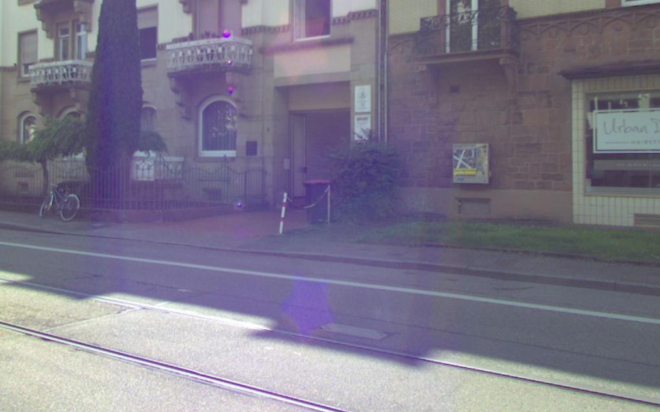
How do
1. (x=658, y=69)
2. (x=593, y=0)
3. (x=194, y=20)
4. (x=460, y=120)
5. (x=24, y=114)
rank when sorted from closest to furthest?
(x=658, y=69) < (x=593, y=0) < (x=460, y=120) < (x=194, y=20) < (x=24, y=114)

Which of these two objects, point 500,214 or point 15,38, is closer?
point 500,214

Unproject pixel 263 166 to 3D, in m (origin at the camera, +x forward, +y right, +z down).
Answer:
(20.73, -2.14, -1.23)

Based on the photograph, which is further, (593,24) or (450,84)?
(450,84)

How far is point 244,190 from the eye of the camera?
69.1ft

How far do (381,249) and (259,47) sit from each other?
10404 mm

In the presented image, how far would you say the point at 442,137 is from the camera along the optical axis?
60.1 feet

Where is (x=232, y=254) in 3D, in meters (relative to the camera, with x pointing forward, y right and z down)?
(11.90, -1.80, 0.86)

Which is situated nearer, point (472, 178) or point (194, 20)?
point (472, 178)

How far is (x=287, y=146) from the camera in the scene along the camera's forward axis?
2143 cm

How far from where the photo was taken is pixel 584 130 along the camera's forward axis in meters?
16.7

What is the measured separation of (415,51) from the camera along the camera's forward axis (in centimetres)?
1857

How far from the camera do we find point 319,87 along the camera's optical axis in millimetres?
20701

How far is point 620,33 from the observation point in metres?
16.2

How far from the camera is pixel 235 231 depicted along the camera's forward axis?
15263 mm

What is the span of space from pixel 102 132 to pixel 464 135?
32.0 feet

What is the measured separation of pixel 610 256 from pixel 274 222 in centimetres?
811

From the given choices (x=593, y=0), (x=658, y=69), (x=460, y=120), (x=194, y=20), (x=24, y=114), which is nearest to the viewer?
(x=658, y=69)

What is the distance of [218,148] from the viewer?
2248cm

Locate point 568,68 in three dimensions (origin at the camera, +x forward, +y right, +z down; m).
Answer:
(16.73, 5.73, -3.31)

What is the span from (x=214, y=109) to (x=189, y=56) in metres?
2.44

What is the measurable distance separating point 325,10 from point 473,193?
9783mm

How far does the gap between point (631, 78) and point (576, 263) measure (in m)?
7.01
